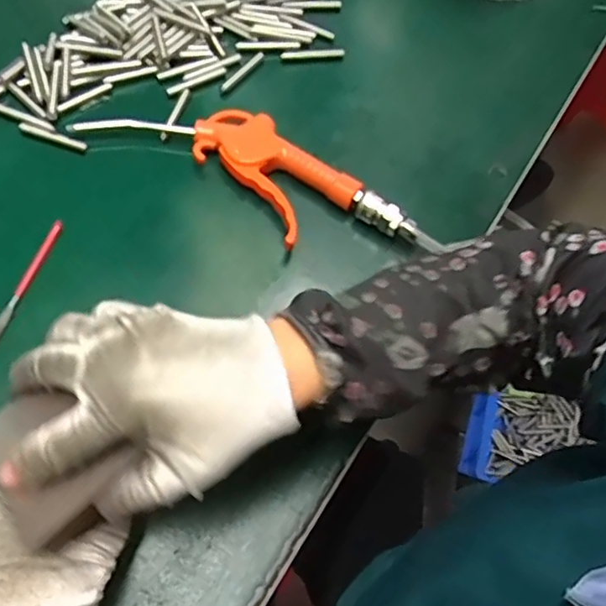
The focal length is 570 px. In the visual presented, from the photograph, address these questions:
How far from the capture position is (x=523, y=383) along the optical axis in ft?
1.103

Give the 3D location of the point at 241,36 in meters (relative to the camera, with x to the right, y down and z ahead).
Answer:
(-0.058, -0.251, 0.539)

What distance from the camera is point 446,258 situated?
1.048 ft

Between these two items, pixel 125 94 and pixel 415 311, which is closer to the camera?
pixel 415 311

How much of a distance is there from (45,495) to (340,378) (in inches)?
5.87

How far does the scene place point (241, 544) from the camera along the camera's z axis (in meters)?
0.328

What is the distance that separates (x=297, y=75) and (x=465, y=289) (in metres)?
0.312

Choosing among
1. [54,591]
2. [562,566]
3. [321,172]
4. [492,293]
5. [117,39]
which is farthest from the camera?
[117,39]

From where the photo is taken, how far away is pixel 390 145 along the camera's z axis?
487 millimetres

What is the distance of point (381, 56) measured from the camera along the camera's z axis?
1.915 ft

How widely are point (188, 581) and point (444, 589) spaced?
14.0 cm

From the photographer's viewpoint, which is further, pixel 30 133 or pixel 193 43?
pixel 193 43

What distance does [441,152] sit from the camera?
0.508 metres

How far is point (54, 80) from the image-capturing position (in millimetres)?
475

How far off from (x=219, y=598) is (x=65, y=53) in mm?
451

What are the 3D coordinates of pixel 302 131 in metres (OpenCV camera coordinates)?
(-0.001, -0.154, 0.516)

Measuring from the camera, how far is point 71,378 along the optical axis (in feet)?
0.862

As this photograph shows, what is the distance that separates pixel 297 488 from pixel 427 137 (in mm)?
329

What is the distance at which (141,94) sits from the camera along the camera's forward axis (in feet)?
1.624

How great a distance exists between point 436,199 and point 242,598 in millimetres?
337

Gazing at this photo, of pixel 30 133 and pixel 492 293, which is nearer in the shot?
pixel 492 293

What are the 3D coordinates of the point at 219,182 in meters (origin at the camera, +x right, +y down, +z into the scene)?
(-0.068, -0.097, 0.461)

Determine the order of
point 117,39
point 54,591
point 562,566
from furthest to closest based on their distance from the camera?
point 117,39 > point 54,591 > point 562,566
